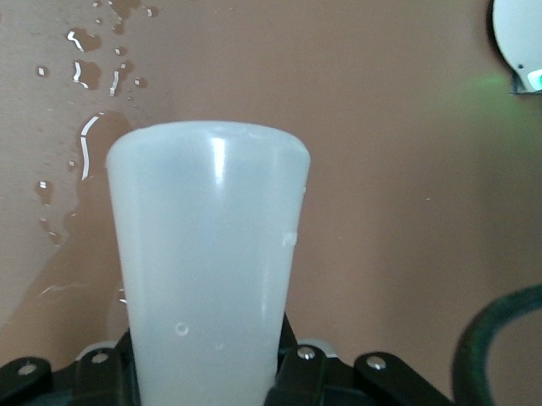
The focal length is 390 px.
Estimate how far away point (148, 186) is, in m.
0.10
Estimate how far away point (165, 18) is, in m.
0.35
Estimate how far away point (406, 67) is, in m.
0.47
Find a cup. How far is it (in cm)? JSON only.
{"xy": [207, 193], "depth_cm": 10.1}
